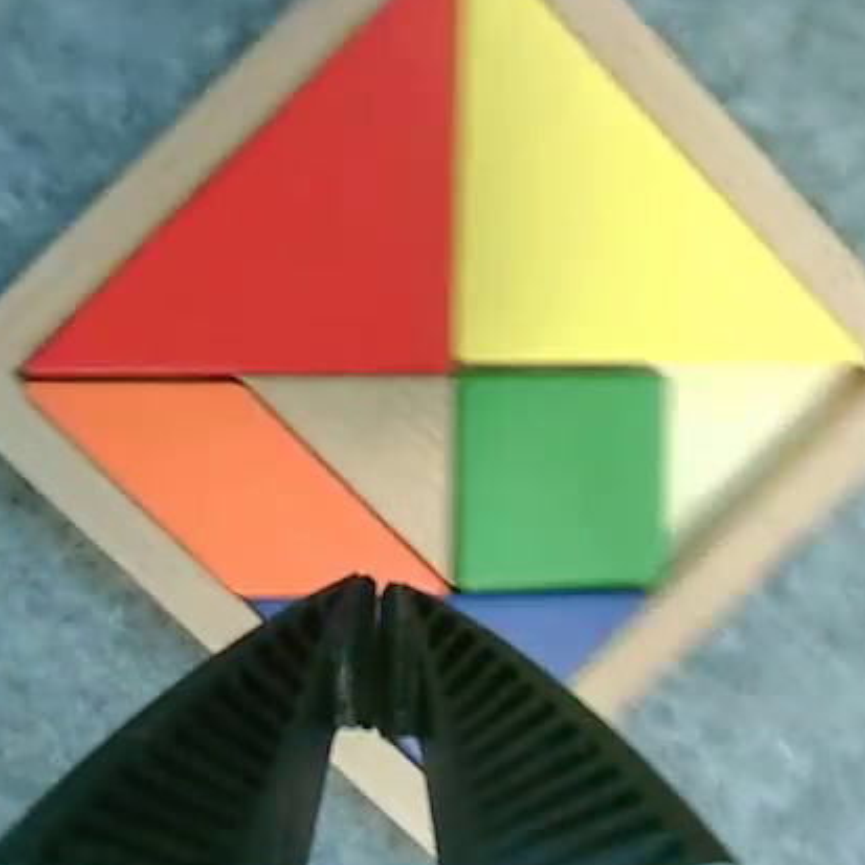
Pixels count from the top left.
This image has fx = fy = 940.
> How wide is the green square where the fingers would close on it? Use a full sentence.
The width of the green square is 0.03 m.
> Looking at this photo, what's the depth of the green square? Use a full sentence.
Looking through the camera, the green square is about 0.15 m away.
